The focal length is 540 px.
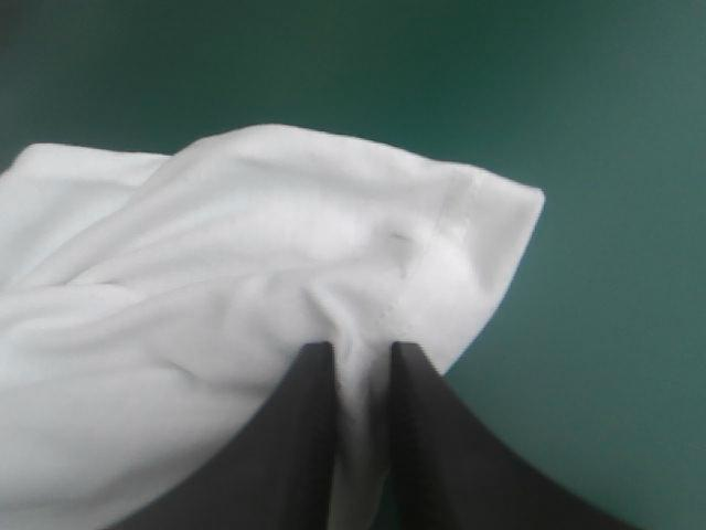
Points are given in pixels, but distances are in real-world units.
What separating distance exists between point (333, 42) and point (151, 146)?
0.198ft

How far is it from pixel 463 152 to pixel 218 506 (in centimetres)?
11.2

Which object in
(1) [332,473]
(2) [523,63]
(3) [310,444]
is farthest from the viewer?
(2) [523,63]

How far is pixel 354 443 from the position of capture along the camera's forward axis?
0.386 ft

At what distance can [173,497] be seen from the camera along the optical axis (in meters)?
0.066

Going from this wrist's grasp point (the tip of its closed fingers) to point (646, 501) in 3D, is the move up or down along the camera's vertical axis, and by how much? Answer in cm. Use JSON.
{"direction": "down", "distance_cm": 2.7}

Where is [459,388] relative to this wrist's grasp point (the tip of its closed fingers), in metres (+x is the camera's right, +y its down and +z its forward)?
(0.025, 0.004, 0.011)

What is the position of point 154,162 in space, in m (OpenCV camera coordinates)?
(-0.051, -0.020, 0.143)

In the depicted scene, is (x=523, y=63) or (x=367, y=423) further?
(x=523, y=63)

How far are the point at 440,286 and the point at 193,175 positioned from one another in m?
0.065

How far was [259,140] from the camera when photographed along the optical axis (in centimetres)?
13.4

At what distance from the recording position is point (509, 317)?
13.7cm

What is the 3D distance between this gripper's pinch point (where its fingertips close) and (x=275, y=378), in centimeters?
1.8

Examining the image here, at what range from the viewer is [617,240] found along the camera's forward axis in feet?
0.462

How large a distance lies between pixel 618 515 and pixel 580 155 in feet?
0.289

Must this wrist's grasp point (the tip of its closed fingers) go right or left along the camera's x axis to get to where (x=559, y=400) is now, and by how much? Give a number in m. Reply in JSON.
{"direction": "right", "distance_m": 0.048}

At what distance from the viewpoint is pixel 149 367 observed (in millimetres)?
122

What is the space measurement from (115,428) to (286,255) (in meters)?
0.052

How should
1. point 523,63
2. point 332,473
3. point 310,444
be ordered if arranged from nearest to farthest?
point 310,444, point 332,473, point 523,63

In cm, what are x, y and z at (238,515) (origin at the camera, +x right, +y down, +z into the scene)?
(-1.3, 3.1, 6.1)

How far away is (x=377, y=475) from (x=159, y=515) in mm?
66

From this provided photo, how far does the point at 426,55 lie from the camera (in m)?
0.158

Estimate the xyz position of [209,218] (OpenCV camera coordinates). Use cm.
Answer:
(-3.4, -0.5, 13.0)

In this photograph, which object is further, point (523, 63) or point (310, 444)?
point (523, 63)

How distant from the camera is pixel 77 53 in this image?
0.164m

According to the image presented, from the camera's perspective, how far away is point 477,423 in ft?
0.281

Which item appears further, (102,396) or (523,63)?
(523,63)
